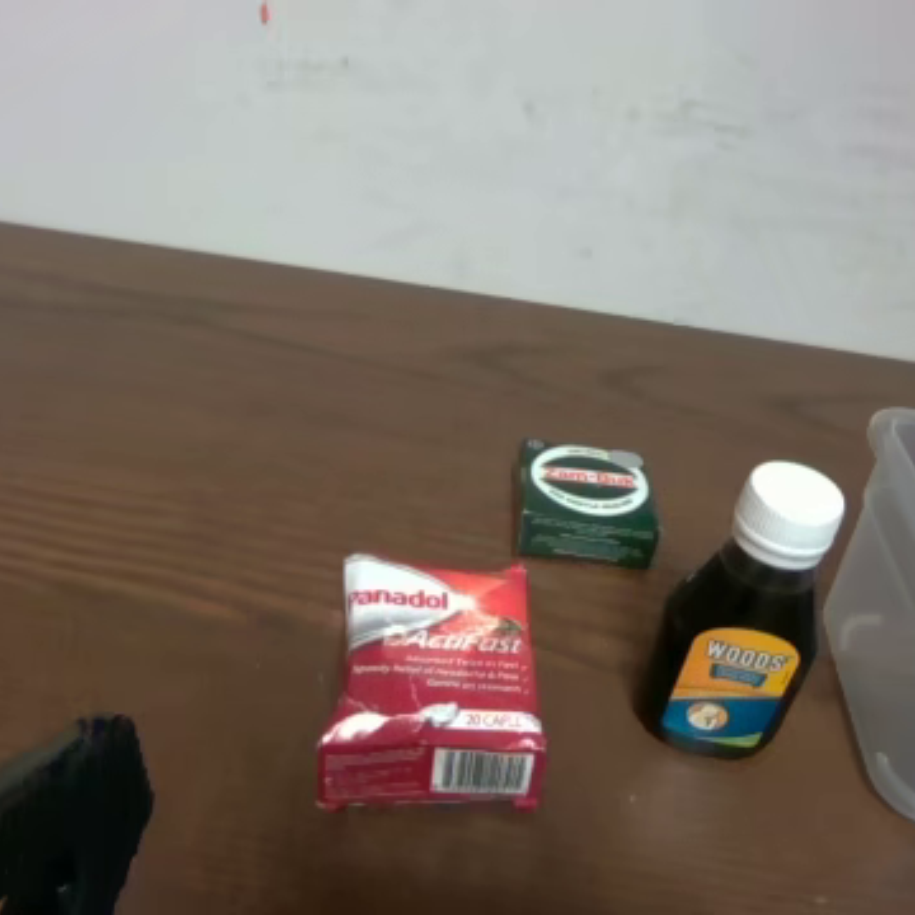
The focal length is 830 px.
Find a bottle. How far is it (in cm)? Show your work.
Position in the image: (733, 651)
Opposite edges: (676, 587), (815, 629)
Span in the image = √((815 - 676)² + (629 - 587)²) = 145 px
Actual span ≈ 4.5 cm
Distance from the camera = focal length · actual span / span in the image = 830 · 4.5 / 145 = 25.8 cm
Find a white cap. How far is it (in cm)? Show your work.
Position in the image: (791, 507)
Opposite edges: (771, 565), (804, 466)
Span in the image = √((804 - 771)² + (565 - 466)²) = 104 px
Actual span ≈ 3.2 cm
Distance from the camera = focal length · actual span / span in the image = 830 · 3.2 / 104 = 25.5 cm
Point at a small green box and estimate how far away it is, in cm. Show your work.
Position in the image: (588, 517)
Opposite edges: (518, 496), (654, 512)
Span in the image = √((654 - 518)² + (512 - 496)²) = 137 px
Actual span ≈ 6.2 cm
Distance from the camera = focal length · actual span / span in the image = 830 · 6.2 / 137 = 37.6 cm
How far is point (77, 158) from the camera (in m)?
0.577
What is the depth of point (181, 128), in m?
0.559
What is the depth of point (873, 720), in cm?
31.3
